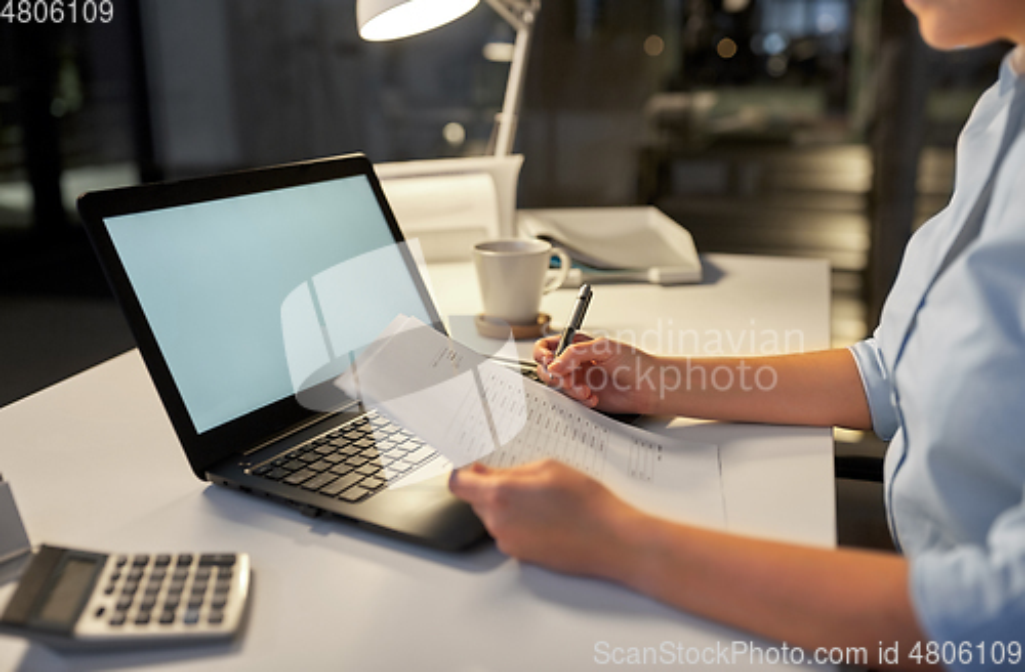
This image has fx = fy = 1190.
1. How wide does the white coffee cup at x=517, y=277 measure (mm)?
104 millimeters
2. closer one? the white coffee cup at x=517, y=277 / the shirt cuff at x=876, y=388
the shirt cuff
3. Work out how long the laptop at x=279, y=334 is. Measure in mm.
376 millimeters
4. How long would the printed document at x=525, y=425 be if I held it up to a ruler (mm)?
321 millimeters
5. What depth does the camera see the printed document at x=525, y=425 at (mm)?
991 millimeters
